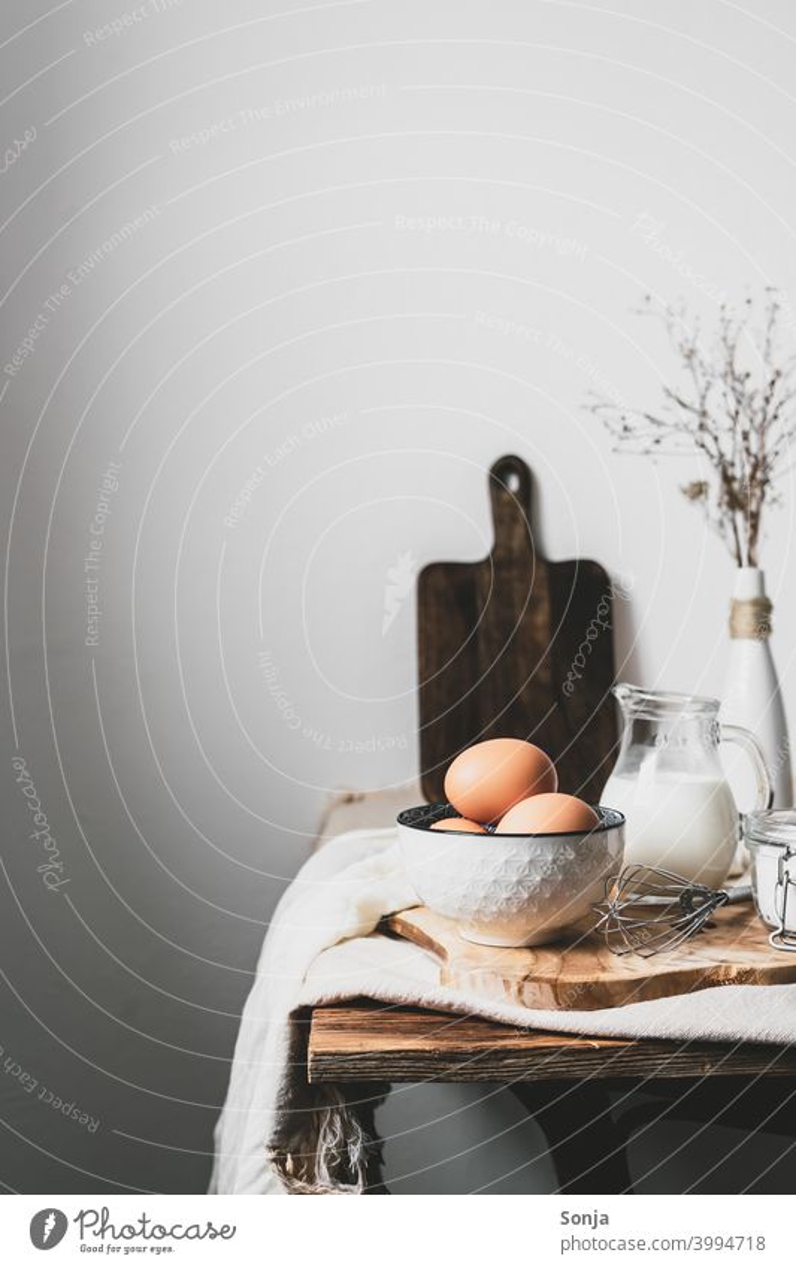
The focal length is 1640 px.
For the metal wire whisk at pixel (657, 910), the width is 5.0 cm.
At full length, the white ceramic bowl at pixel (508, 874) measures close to 11.5 cm.
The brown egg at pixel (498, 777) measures 4.3 cm across.
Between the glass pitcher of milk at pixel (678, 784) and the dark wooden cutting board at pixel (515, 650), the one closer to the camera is the glass pitcher of milk.
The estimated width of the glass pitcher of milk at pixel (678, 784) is 10.6 cm.
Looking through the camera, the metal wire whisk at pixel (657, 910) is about 99.3 cm away.
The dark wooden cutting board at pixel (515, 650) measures 16.5 cm across.
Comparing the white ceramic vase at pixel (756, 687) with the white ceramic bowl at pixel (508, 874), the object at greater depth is the white ceramic vase.
